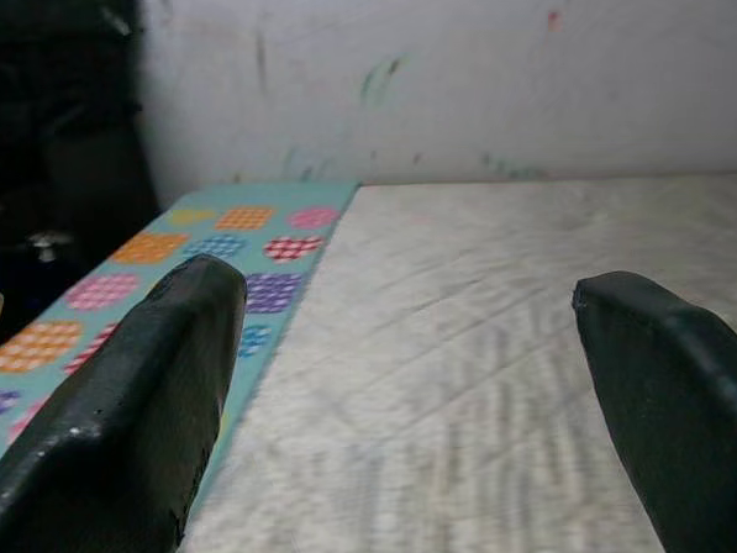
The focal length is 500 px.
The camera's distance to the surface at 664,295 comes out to 84 mm.
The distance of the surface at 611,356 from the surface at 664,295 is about 14 mm.
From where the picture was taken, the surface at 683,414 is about 70 mm away.
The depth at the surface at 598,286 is 96 mm.
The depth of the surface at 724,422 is 63 mm.
